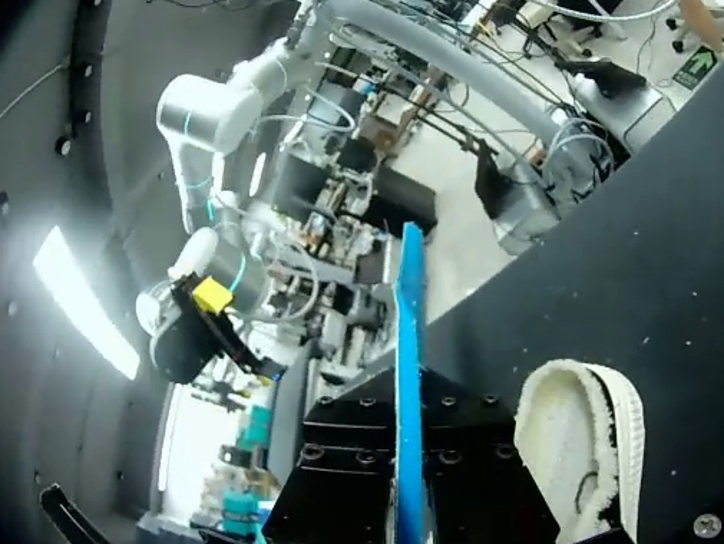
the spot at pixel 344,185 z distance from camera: 2325 millimeters
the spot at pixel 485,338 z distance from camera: 281 millimeters
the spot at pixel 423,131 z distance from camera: 3448 millimeters
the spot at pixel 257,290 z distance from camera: 560 millimeters
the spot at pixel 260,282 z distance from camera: 567 millimeters
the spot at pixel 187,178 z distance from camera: 513 millimeters
